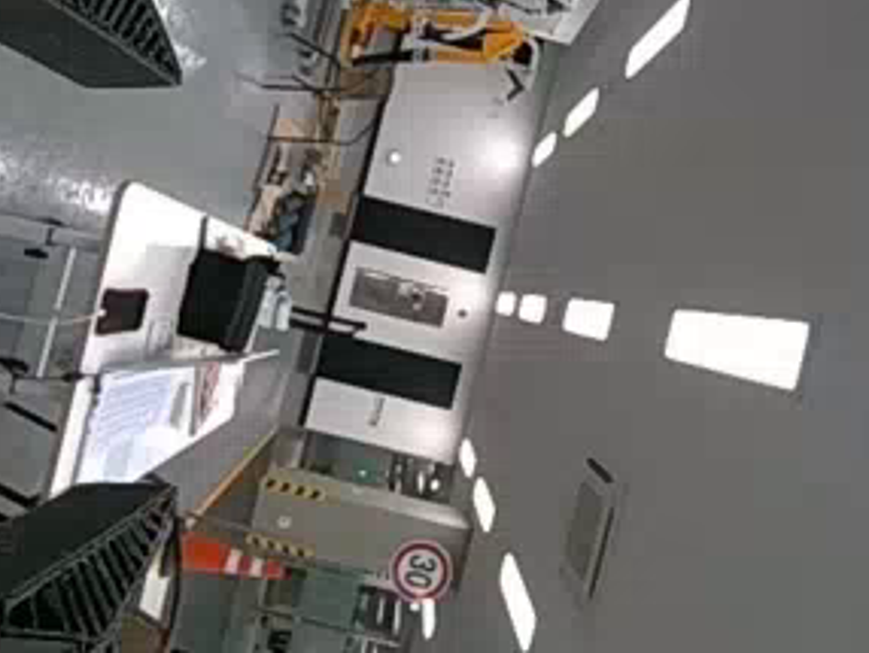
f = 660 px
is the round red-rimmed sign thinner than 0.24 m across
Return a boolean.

false

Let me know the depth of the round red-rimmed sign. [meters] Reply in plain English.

The round red-rimmed sign sits 5.20 m from the camera.

